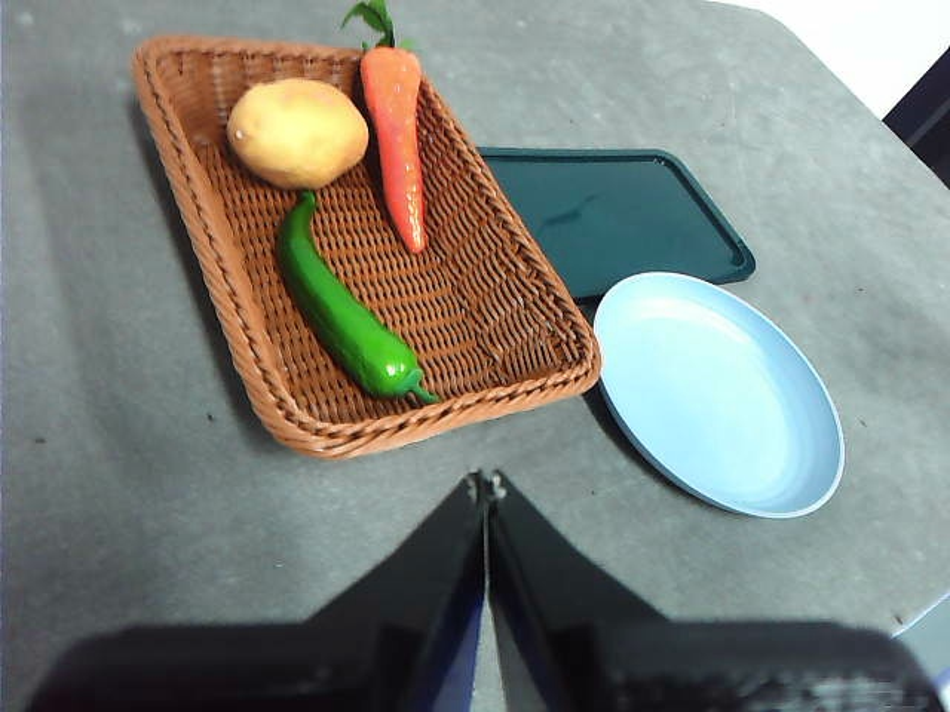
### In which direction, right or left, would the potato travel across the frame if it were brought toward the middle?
Right.

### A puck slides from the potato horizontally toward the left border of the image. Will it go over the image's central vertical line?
No.

